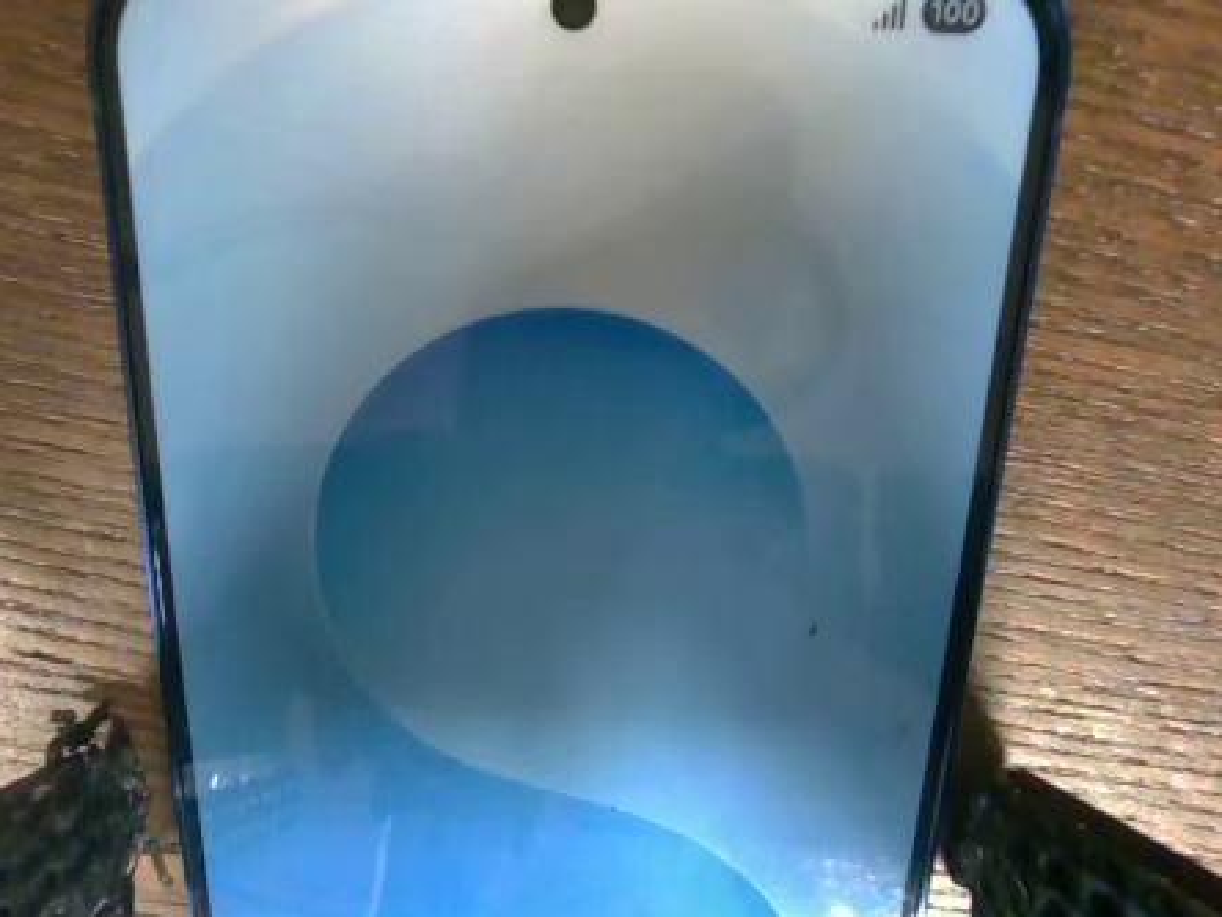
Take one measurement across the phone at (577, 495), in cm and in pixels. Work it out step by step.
Actual size ≈ 8.4 cm
Edge pixels: (141, 495), (994, 495)
Size in pixels = 994 − 141 = 853 px
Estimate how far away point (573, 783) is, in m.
0.093
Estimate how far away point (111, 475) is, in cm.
9.0
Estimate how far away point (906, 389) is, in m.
0.082
